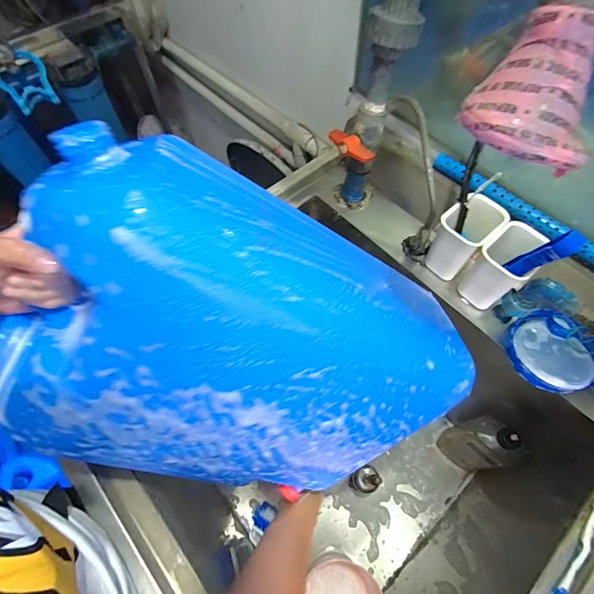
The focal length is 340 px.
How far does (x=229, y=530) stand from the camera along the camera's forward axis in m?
0.753

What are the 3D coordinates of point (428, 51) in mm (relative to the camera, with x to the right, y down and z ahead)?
(218, -402, 569)

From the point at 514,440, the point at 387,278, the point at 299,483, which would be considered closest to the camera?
the point at 387,278

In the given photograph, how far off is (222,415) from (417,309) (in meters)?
0.210

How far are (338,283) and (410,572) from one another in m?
0.775

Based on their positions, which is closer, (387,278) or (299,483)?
(387,278)

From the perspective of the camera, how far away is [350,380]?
0.965ft

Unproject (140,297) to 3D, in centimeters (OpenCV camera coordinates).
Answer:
(-10.0, 0.1, 22.2)

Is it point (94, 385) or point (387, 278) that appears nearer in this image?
point (94, 385)

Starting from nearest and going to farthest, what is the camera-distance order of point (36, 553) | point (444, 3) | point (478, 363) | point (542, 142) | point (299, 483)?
point (542, 142), point (36, 553), point (299, 483), point (444, 3), point (478, 363)

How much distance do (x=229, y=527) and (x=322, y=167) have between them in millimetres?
799

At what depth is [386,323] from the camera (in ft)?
0.947

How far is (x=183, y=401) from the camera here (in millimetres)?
285

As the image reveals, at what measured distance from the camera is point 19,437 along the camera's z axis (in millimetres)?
322

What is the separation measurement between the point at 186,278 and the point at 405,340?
190 millimetres

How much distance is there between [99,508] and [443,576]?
0.731 meters

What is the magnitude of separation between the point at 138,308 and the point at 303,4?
133.3 centimetres

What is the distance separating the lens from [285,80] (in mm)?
1413

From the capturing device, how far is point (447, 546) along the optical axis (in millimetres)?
745

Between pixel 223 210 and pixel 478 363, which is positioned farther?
pixel 478 363

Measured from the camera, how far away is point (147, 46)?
1179mm

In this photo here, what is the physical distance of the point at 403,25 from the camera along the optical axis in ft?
1.393

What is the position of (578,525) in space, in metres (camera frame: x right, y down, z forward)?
(0.350, 0.285, 0.412)
